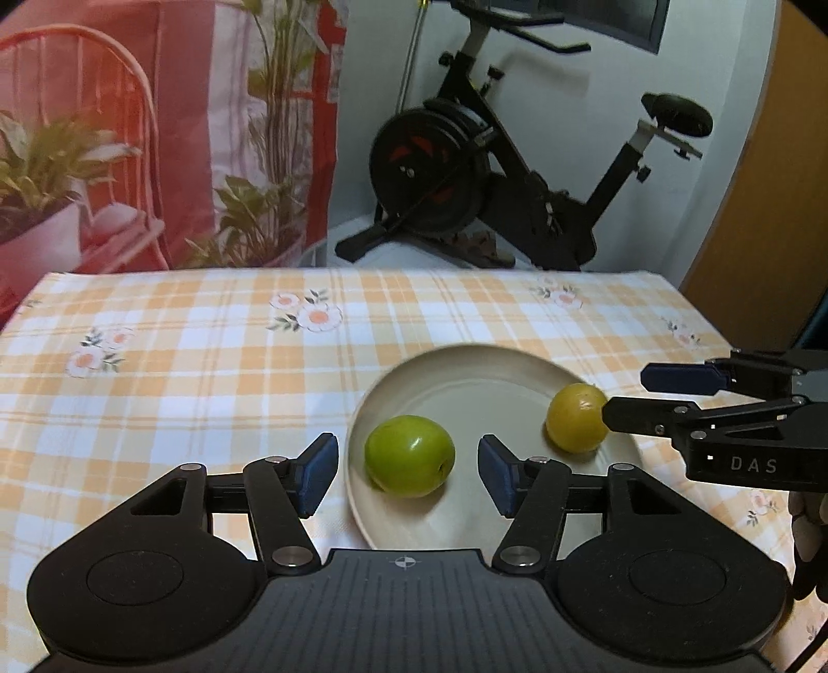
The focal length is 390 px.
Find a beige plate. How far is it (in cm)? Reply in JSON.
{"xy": [517, 362], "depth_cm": 28.2}
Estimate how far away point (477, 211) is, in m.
1.212
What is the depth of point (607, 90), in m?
0.944
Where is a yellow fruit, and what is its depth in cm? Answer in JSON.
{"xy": [576, 417], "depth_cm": 22.9}
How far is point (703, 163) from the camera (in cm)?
87.7
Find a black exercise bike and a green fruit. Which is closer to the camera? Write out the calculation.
Black exercise bike: pixel (492, 171), depth: about 113.2 cm
Green fruit: pixel (409, 456), depth: about 19.0 cm
Compare the depths: 19.0 < 113.2
Closer to the camera: green fruit
